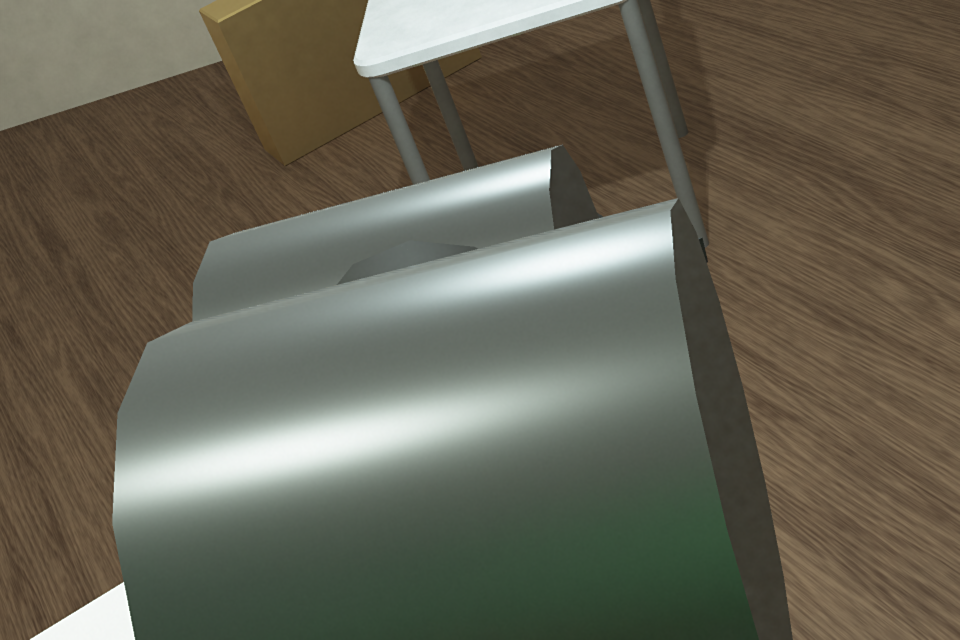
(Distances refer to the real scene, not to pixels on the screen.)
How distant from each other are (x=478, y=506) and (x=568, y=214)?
6.35 inches

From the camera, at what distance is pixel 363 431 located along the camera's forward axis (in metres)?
0.23

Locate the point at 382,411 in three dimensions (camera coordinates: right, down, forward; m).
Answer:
(-0.015, 0.014, 0.226)

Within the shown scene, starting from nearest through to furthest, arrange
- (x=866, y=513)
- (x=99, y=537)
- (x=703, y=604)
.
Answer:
(x=703, y=604), (x=866, y=513), (x=99, y=537)

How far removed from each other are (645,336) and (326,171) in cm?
278.6

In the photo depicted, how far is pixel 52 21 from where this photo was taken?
12.052 feet

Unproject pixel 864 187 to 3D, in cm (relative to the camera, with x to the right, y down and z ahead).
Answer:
(59.9, -20.6, 225.8)

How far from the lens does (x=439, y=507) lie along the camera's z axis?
0.720 ft

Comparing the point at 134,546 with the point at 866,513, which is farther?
the point at 866,513

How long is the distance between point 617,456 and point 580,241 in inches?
1.63

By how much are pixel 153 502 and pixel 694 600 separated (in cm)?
8.7

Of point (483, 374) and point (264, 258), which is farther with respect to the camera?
point (264, 258)

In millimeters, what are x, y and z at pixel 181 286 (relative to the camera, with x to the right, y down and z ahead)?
(-569, -64, 2765)

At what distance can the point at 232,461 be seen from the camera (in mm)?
231

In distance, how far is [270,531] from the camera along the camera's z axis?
226mm

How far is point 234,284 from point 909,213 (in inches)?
76.05

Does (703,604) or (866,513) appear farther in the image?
(866,513)

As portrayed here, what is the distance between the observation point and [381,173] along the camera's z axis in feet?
9.42

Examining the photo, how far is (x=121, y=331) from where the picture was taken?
8.850ft

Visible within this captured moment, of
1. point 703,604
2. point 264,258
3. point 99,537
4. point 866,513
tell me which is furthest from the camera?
point 99,537

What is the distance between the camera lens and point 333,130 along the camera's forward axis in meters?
3.07

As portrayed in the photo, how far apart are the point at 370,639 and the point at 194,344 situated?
6.3 cm

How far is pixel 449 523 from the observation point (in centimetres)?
21.9
